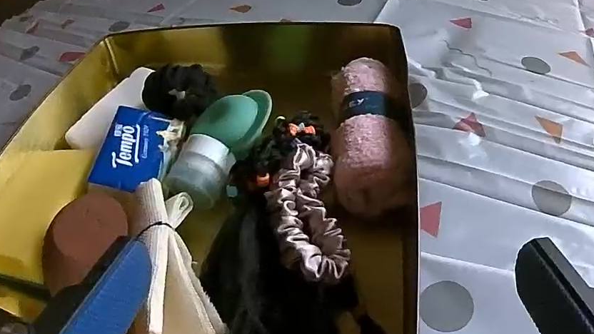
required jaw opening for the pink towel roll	46 millimeters.
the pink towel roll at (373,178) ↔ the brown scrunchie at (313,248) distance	55 millimeters.
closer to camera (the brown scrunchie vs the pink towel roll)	The brown scrunchie.
